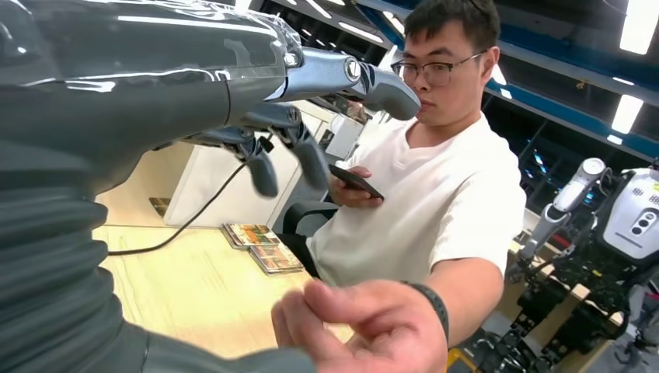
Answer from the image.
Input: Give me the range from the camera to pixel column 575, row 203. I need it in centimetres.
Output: roughly 148.6 centimetres
